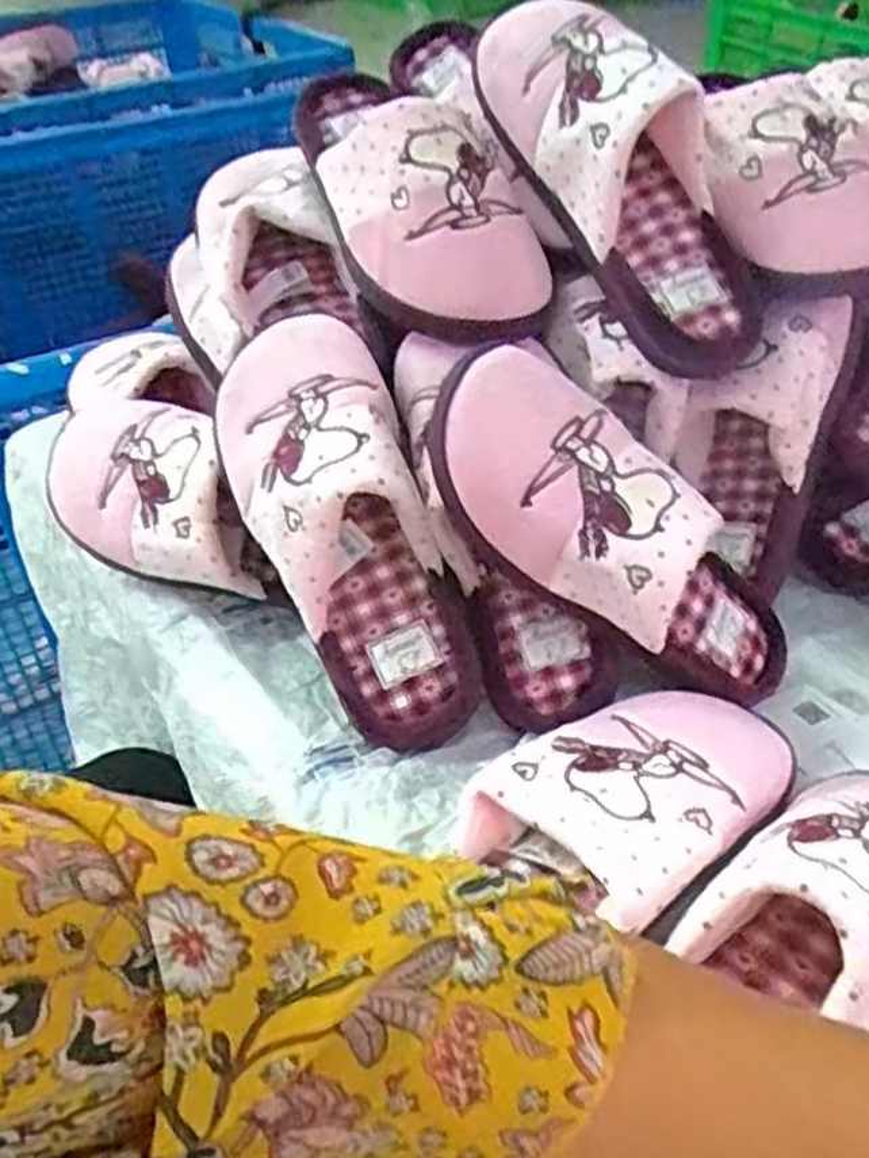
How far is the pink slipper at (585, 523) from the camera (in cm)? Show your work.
Edges: (443, 386), (772, 692)
Real size parallel to the image plane ≈ 23.3 cm
Apparent size = √((772 − 443)² + (692 − 386)²) = 449 px
Focal length ≈ 950 px
Depth = focal length × real size ÷ apparent size = 950 × 23.3 ÷ 449 = 49.3 cm
